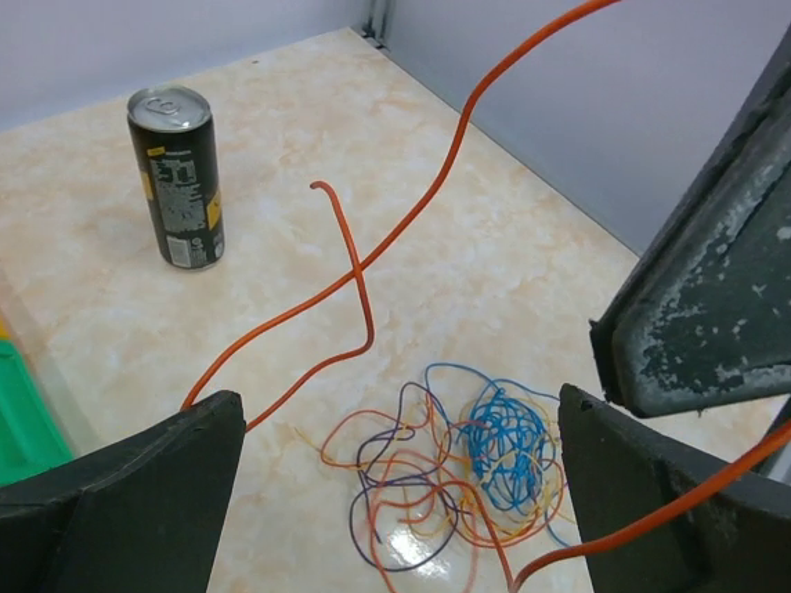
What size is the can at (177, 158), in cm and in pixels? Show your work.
Physical size ≈ 14.6 cm
Endpoints: (163, 86), (199, 266)
Size in pixels = √((199 - 163)² + (266 - 86)²) = 184 px
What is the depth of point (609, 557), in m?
0.11
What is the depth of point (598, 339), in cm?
7.7
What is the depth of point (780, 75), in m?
0.08
